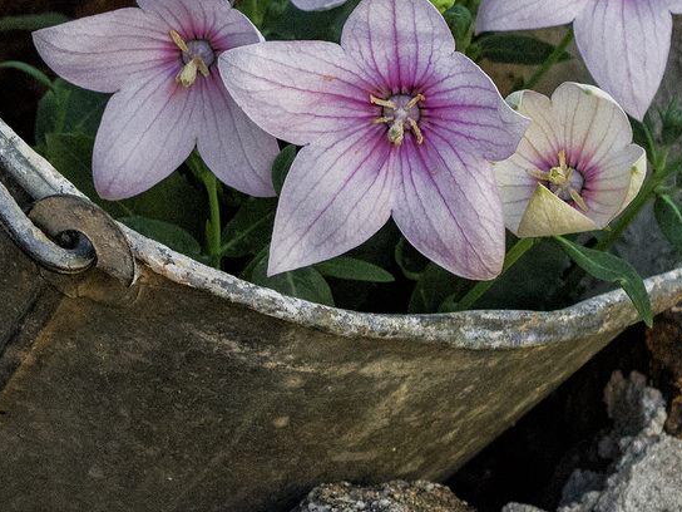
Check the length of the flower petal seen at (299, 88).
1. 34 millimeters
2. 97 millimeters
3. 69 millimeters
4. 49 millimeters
1
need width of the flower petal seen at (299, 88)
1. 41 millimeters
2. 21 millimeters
2
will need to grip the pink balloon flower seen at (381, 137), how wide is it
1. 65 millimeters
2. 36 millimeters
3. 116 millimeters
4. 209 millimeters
1
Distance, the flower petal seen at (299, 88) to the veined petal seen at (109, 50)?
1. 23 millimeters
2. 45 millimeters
2
